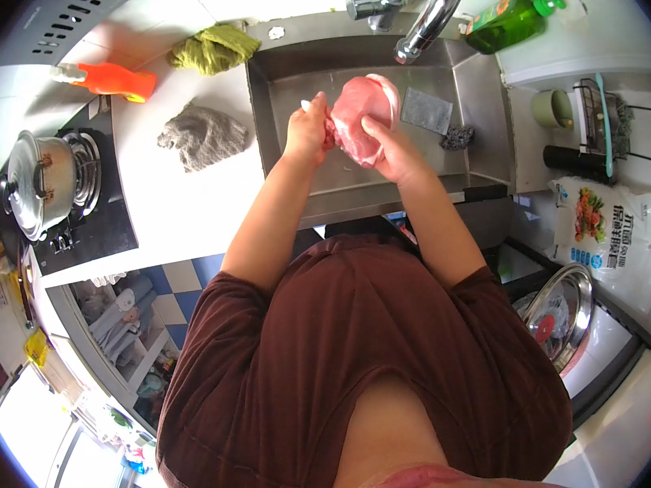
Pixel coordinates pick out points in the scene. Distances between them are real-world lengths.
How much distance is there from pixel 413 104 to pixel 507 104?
0.851 ft

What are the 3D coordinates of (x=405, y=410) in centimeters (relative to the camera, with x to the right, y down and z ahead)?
(6.3, 13.5, 16.3)

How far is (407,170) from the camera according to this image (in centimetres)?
34.2

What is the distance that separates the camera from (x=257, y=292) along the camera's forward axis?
0.319 m

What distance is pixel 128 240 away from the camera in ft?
1.554

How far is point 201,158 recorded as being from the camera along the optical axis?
1.331 ft

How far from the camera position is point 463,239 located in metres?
0.335

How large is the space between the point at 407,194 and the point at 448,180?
1.620 ft

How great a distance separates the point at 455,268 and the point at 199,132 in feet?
1.602

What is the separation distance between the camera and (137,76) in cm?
32.4

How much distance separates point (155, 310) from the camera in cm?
135.0

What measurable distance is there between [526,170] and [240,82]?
677 millimetres

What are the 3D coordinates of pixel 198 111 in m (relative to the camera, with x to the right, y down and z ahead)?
(-0.237, -0.244, 0.374)

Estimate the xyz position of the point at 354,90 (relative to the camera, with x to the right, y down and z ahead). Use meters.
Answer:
(0.039, -0.214, 0.301)

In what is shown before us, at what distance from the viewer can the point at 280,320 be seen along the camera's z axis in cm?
23.7

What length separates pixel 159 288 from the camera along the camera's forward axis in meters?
1.296

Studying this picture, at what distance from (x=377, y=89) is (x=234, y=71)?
0.933 feet
